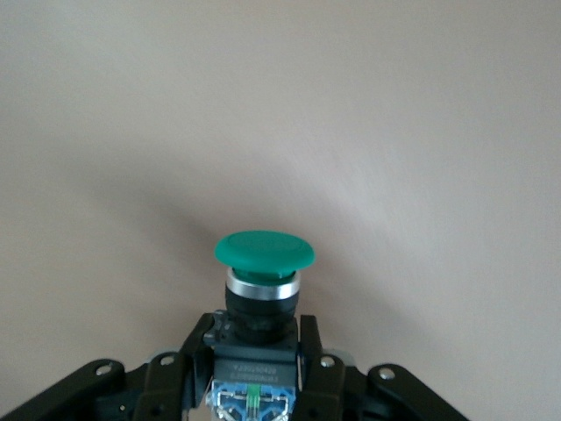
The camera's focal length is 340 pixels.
The distance from the camera to the green button at x=265, y=249 is 134 mm.
In camera coordinates, the point at x=107, y=262 has a depth of 217 mm.
The point at x=266, y=46 has a depth from the camera of 203 mm.
In terms of distance to the camera, between the point at x=283, y=177 and the point at x=234, y=353 the larger belongs to the point at x=283, y=177.
Along the camera's viewing axis, the point at x=497, y=406 is 205 mm out.
